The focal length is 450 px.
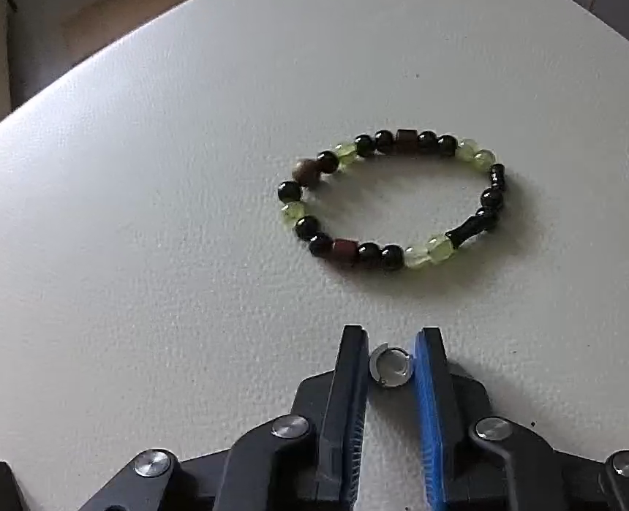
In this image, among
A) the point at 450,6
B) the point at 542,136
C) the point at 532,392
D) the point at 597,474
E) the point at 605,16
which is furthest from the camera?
the point at 605,16

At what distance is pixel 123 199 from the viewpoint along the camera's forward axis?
15.5 centimetres

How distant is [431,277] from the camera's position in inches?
5.13

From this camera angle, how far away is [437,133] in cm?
14.9

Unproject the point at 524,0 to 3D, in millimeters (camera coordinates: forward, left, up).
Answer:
(172, -96, 122)

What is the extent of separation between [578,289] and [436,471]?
0.08 meters

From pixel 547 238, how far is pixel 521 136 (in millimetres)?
41

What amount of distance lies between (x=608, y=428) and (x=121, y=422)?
145mm

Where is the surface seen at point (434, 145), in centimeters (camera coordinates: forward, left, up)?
(14.2, -3.9, 3.6)

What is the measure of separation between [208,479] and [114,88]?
0.17 m

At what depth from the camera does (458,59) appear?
16.2 cm

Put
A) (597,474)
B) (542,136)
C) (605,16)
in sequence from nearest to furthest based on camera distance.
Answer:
(597,474) < (542,136) < (605,16)

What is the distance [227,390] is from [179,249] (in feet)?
0.16

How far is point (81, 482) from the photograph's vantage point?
0.12 m

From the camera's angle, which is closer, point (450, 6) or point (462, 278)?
point (462, 278)

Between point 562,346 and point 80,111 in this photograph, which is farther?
point 80,111

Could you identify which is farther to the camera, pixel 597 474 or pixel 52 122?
pixel 52 122

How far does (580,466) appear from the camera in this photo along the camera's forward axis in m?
0.07

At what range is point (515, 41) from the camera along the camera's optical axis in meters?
0.16

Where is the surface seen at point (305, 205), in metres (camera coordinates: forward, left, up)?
(0.145, 0.003, 0.016)

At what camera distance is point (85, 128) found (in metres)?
0.17

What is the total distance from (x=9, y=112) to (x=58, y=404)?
31.80 inches

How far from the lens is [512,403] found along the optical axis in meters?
0.11
